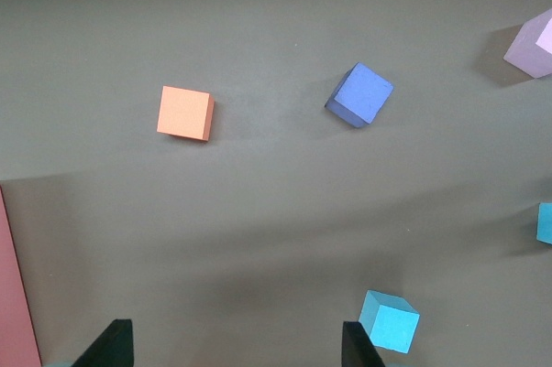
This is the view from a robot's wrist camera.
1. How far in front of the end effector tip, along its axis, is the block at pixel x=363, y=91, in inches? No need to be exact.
approximately 12 inches
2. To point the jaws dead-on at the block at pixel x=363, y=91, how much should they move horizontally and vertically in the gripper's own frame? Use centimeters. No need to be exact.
right 14 centimeters and up 17 centimeters
